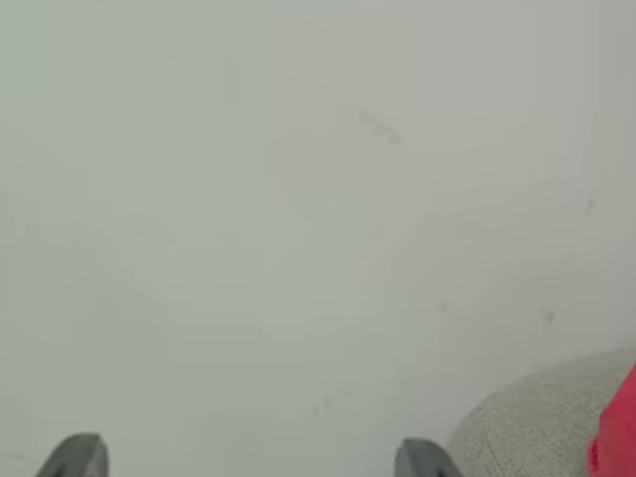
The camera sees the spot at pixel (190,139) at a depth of 56.9 cm.
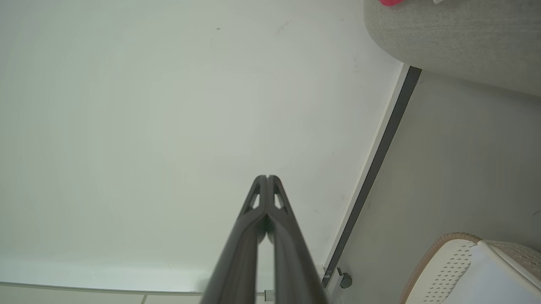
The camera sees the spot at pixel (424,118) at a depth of 59.1 cm.
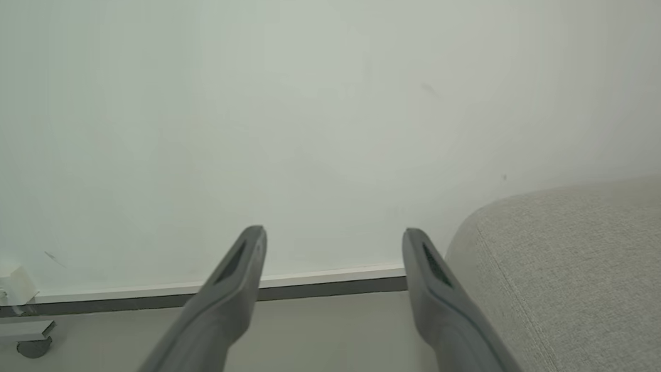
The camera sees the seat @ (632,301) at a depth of 23.7 cm.
